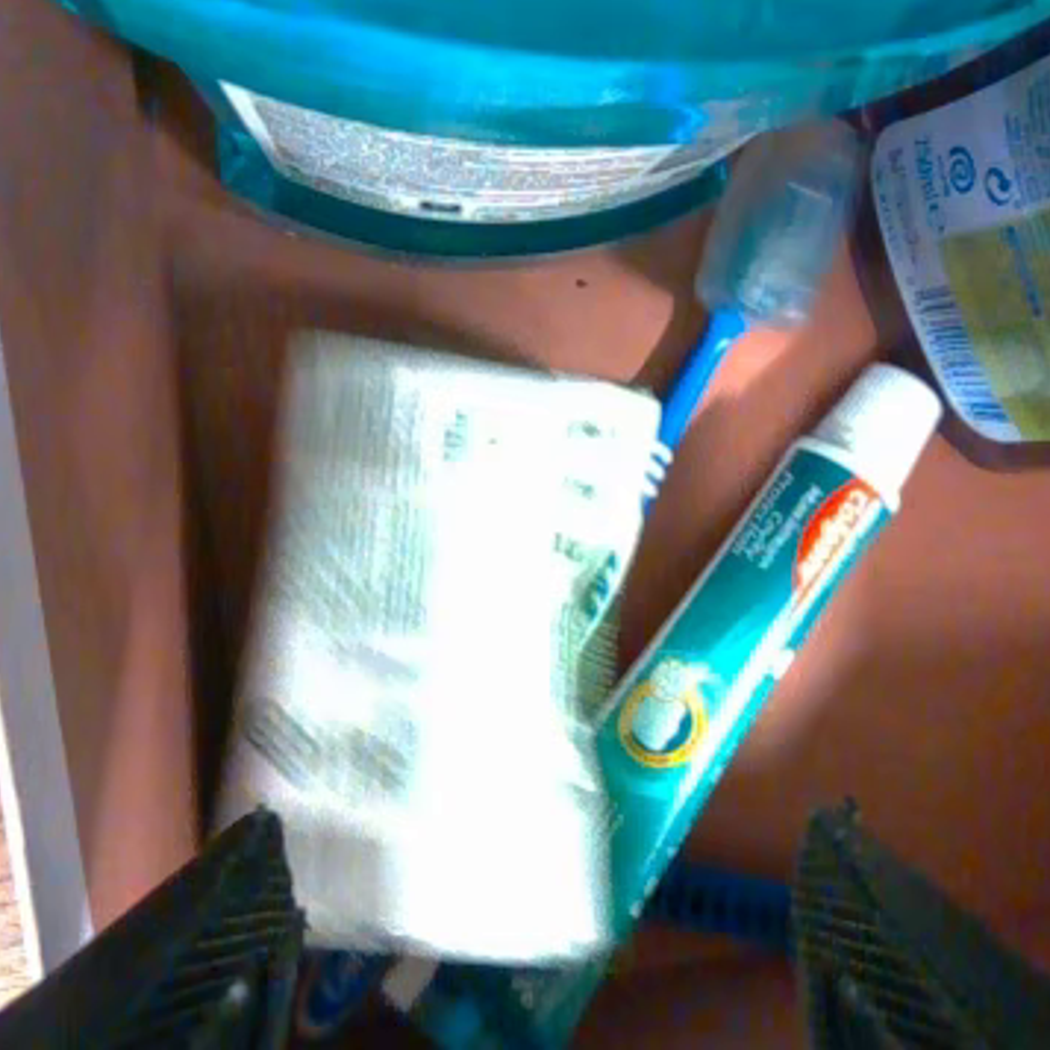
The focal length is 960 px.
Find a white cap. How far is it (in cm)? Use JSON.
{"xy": [880, 422], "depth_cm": 17.0}
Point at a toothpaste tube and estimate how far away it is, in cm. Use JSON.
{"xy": [683, 707], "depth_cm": 16.4}
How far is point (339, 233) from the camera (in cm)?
14.8
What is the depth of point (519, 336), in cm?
17.7
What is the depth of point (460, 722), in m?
0.14
